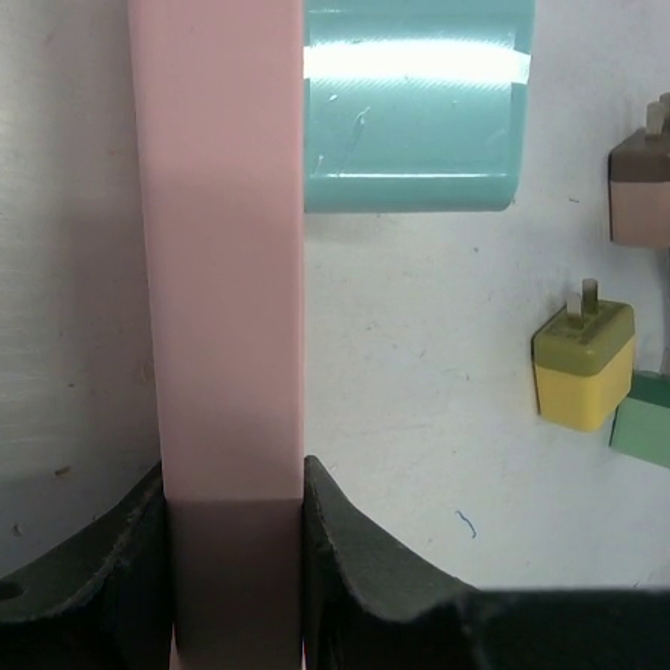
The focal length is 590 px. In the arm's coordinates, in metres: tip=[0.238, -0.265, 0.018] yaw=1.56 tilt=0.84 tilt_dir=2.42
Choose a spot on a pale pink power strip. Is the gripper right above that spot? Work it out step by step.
Pale pink power strip: at (215, 61)
Where the gripper would land: (215, 449)
Gap right in the picture ~ -0.026 m
Gap up in the picture ~ 0.084 m
Picture right, in the arm's axes = (cos(yaw), sin(yaw)) = (cos(1.56), sin(1.56)) = (0.011, 1.000)
Picture up, in the arm's axes = (-sin(yaw), cos(yaw)) = (-1.000, 0.011)
Move = gap right * picture right + gap up * picture up = -0.026 * (0.011, 1.000) + 0.084 * (-1.000, 0.011) = (-0.084, -0.025) m
Target = tip + move = (0.238, -0.265) + (-0.084, -0.025) = (0.154, -0.290) m
Distance to move = sqrt((-0.084)**2 + (-0.025)**2) = 0.088 m
Lined up (within 0.02 m)? 0.088 >= 0.02, so no
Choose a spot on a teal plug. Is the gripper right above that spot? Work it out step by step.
Teal plug: at (666, 419)
Where the gripper would land: (215, 449)
Gap right in the picture ~ 0.257 m
Gap up in the picture ~ -0.037 m, after correcting for the viewing angle (in raw pixels, the point is above the landing spot)
Picture right, in the arm's axes = (cos(yaw), sin(yaw)) = (cos(1.56), sin(1.56)) = (0.011, 1.000)
Picture up, in the arm's axes = (-sin(yaw), cos(yaw)) = (-1.000, 0.011)
Move = gap right * picture right + gap up * picture up = 0.257 * (0.011, 1.000) + (-0.037) * (-1.000, 0.011) = (0.040, 0.257) m
Target = tip + move = (0.238, -0.265) + (0.040, 0.257) = (0.278, -0.008) m
Distance to move = sqrt(0.040**2 + 0.257**2) = 0.260 m
Lined up (within 0.02 m)? 0.260 >= 0.02, so no
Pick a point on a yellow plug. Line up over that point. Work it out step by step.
Yellow plug: at (586, 347)
Where the gripper would land: (215, 449)
Gap right in the picture ~ 0.160 m
Gap up in the picture ~ 0.013 m
Picture right, in the arm's axes = (cos(yaw), sin(yaw)) = (cos(1.56), sin(1.56)) = (0.011, 1.000)
Picture up, in the arm's axes = (-sin(yaw), cos(yaw)) = (-1.000, 0.011)
Move = gap right * picture right + gap up * picture up = 0.160 * (0.011, 1.000) + 0.013 * (-1.000, 0.011) = (-0.011, 0.160) m
Target = tip + move = (0.238, -0.265) + (-0.011, 0.160) = (0.227, -0.105) m
Distance to move = sqrt((-0.011)**2 + 0.160**2) = 0.160 m
Lined up already (within 0.02 m)? 0.160 >= 0.02, so no
